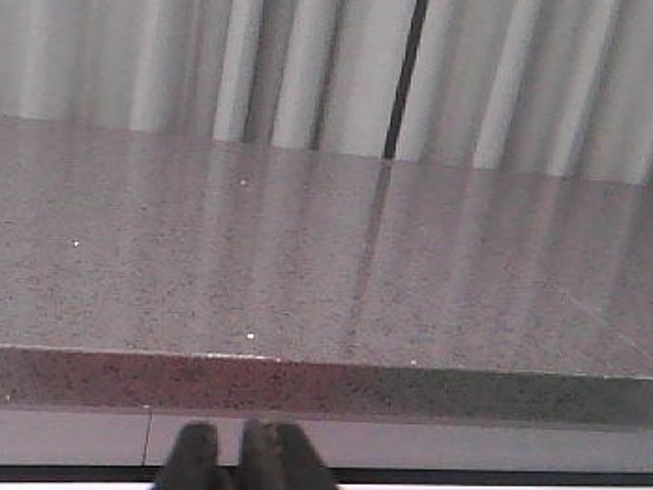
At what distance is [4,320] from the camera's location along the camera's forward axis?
1.873 ft

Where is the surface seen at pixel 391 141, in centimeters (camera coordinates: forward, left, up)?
(133.6, -9.1, 14.7)

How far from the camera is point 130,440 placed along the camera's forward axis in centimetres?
59.0

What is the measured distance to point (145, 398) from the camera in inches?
22.68

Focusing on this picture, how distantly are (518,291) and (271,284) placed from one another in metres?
0.234

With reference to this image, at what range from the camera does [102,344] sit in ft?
1.852

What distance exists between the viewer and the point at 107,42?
117.9 cm

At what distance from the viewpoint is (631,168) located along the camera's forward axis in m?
1.445

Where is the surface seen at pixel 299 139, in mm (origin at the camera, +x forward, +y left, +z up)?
(1280, 38, 145)

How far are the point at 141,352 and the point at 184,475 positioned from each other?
1.548ft

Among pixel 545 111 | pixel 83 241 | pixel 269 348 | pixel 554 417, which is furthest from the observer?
pixel 545 111

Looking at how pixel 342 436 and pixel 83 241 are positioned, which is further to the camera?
pixel 83 241

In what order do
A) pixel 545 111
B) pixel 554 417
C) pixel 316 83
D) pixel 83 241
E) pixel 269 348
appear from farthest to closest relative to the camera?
pixel 545 111 → pixel 316 83 → pixel 83 241 → pixel 554 417 → pixel 269 348

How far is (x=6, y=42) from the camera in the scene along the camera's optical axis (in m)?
1.139

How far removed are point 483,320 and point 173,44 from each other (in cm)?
64.5

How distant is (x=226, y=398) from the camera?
23.31 inches

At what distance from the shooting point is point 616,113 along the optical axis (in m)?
1.433

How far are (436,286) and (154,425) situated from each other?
0.991 feet

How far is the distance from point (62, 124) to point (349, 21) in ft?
1.336

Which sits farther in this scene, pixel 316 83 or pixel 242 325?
pixel 316 83

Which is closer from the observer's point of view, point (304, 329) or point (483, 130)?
point (304, 329)

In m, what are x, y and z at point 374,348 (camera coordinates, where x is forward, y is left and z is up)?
(0.639, -0.033, -0.072)

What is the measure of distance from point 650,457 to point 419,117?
2.293 feet
